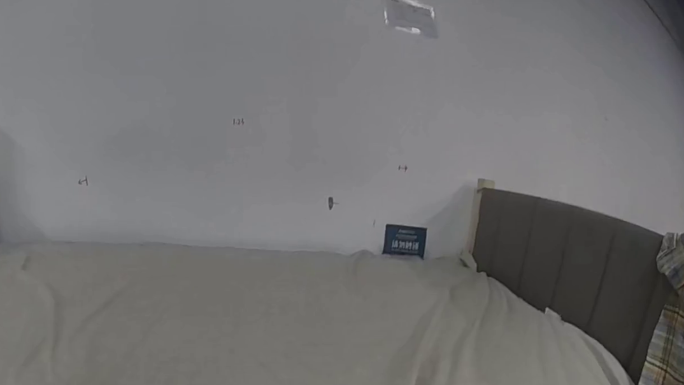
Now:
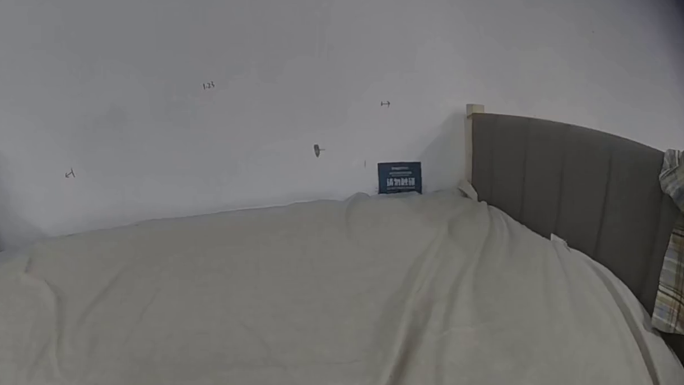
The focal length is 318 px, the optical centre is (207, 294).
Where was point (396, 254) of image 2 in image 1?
[402, 311]
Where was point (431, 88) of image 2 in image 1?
[447, 159]
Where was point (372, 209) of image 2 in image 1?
[377, 267]
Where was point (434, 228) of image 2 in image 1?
[437, 292]
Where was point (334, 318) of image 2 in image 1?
[345, 363]
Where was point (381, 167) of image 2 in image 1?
[388, 228]
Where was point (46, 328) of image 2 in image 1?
[41, 328]
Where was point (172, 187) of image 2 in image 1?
[183, 214]
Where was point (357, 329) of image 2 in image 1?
[368, 376]
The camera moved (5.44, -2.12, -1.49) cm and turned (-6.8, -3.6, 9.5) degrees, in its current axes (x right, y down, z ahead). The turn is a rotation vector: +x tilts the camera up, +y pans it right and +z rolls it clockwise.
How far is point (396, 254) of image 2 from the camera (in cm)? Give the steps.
In image 1: (402, 311)
Lens distortion: too large to triangulate
Estimated depth: about 56.3 cm
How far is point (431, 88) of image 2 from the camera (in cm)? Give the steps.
In image 1: (447, 159)
Lens distortion: too large to triangulate
Estimated depth: about 78.4 cm
